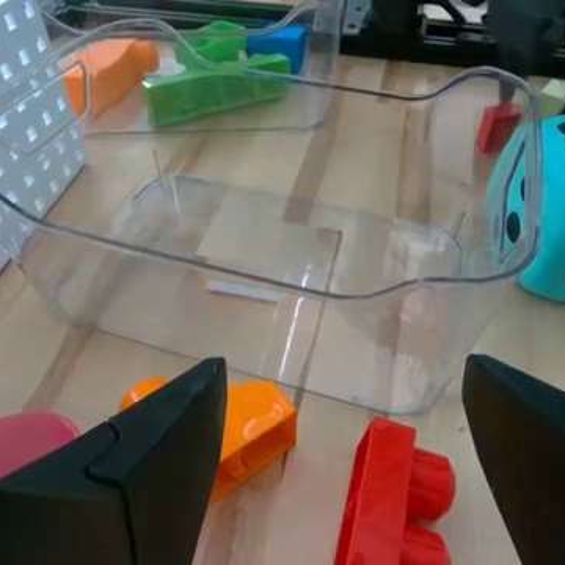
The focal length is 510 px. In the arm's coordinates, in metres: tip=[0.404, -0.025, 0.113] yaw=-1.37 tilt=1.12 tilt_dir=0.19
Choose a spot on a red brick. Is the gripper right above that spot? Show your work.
Red brick: at (400, 487)
Where the gripper would land: (321, 558)
Gap right in the picture ≈ 0.029 m
Gap up in the picture ≈ 0.016 m
Picture right, in the arm's axes = (cos(yaw), sin(yaw)) = (cos(-1.37), sin(-1.37)) = (0.199, -0.980)
Picture up, in the arm's axes = (-sin(yaw), cos(yaw)) = (0.980, 0.199)
Move = gap right · picture right + gap up · picture up = 0.029 · (0.199, -0.980) + 0.016 · (0.980, 0.199) = (0.021, -0.025) m
New position = tip + move = (0.404, -0.025) + (0.021, -0.025) = (0.425, -0.050) m
Distance to move = √(0.021² + (-0.025)²) = 0.033 m
Lined up (within 0.02 m)? 0.033 ≥ 0.02, so no
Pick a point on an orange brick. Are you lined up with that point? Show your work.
Orange brick: at (244, 424)
Where the gripper would land: (321, 558)
Gap right in the picture ≈ -0.032 m
Gap up in the picture ≈ 0.042 m
Picture right, in the arm's axes = (cos(yaw), sin(yaw)) = (cos(-1.37), sin(-1.37)) = (0.199, -0.980)
Picture up, in the arm's axes = (-sin(yaw), cos(yaw)) = (0.980, 0.199)
Move = gap right · picture right + gap up · picture up = -0.032 · (0.199, -0.980) + 0.042 · (0.980, 0.199) = (0.035, 0.040) m
New position = tip + move = (0.404, -0.025) + (0.035, 0.040) = (0.439, 0.015) m
Distance to move = √(0.035² + 0.040²) = 0.053 m
Lined up (within 0.02 m)? 0.053 ≥ 0.02, so no
